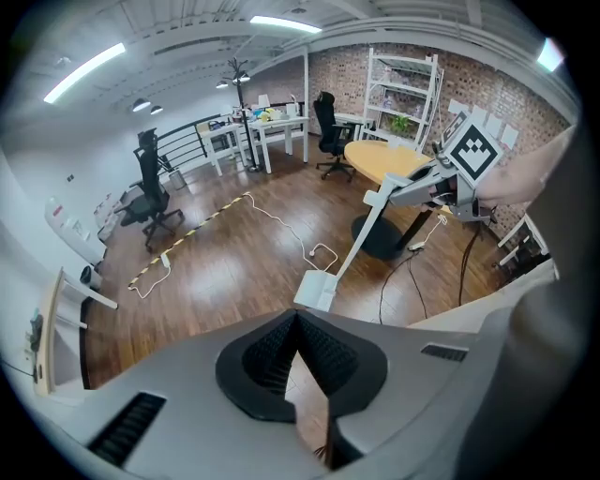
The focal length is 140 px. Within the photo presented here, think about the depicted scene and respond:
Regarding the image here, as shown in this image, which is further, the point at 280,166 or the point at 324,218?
the point at 280,166

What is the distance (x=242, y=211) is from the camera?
1.512 meters

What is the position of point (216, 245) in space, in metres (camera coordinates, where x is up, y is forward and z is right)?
(-0.082, 1.232, -0.762)

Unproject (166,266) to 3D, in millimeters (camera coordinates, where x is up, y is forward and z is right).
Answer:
(-293, 1064, -1258)

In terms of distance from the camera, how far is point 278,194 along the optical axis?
1.693 m

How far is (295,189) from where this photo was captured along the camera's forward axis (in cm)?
175.8

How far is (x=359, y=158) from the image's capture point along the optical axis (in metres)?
0.697

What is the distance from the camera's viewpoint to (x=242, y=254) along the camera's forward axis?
1.170m

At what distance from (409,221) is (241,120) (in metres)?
3.068

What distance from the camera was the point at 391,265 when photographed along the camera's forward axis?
105.8 centimetres

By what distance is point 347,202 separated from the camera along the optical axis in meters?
1.601

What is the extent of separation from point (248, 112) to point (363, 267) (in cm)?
303.8

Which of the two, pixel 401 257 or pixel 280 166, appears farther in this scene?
pixel 280 166

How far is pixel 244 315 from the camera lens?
86.6 centimetres

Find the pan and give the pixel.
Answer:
(317, 290)

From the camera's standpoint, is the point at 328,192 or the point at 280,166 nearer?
the point at 328,192

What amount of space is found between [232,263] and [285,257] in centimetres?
45.4

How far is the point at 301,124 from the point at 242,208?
11.566 ft
